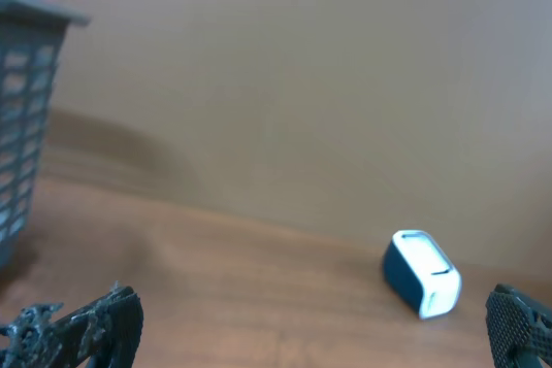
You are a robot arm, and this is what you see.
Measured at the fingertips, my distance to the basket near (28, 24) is 316 millimeters.
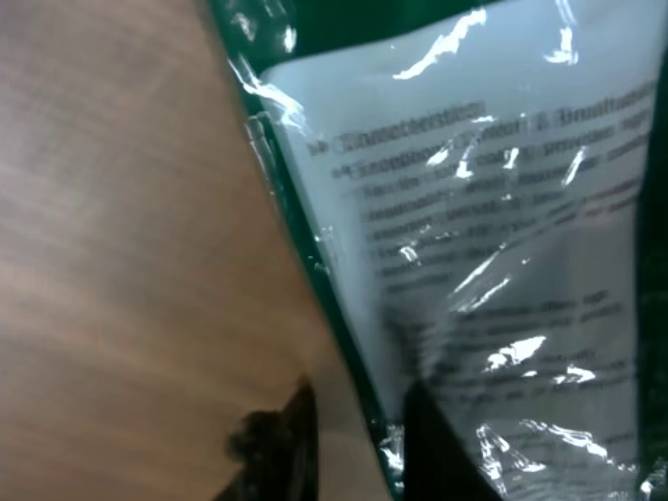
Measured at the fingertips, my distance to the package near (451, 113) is 62 millimeters.
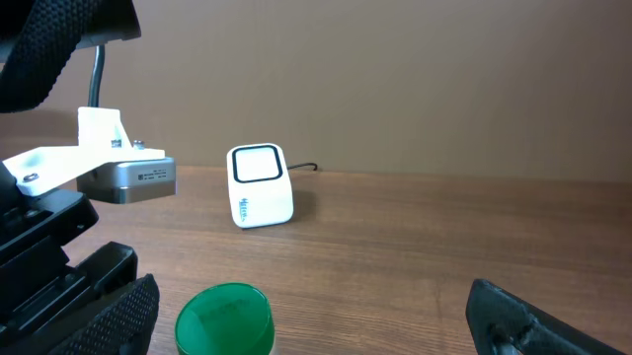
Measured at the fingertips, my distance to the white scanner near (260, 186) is 380 millimeters.
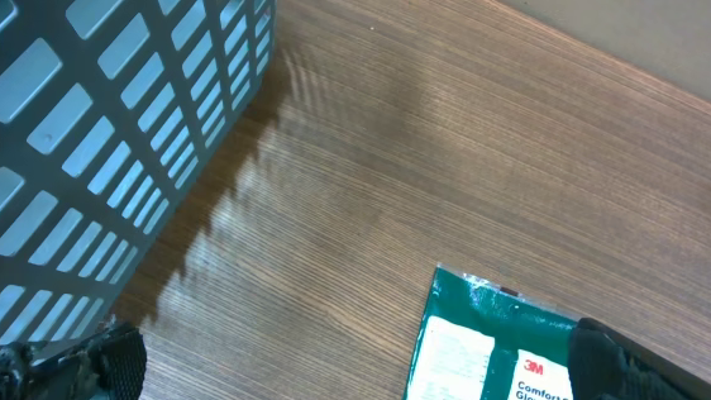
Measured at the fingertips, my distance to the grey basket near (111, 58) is 143 millimeters.
